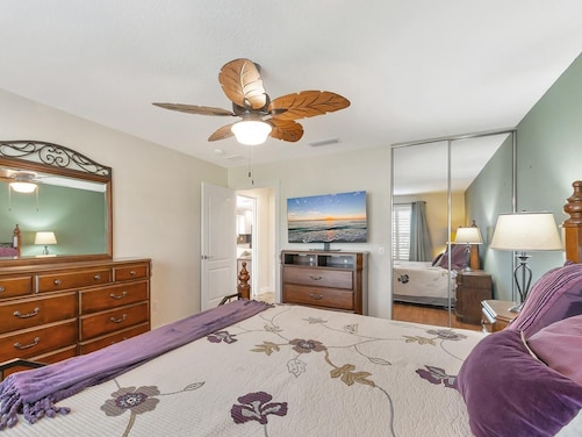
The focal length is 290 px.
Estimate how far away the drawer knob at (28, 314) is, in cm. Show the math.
Opposite edges: (13, 315), (39, 311)
Actual size ≈ 20.8 cm
Size in the image = √((39 - 13)² + (315 - 311)²) = 26 px
Distance from the camera = focal length × actual size / size in the image = 290 × 20.8 / 26 = 232.0 cm
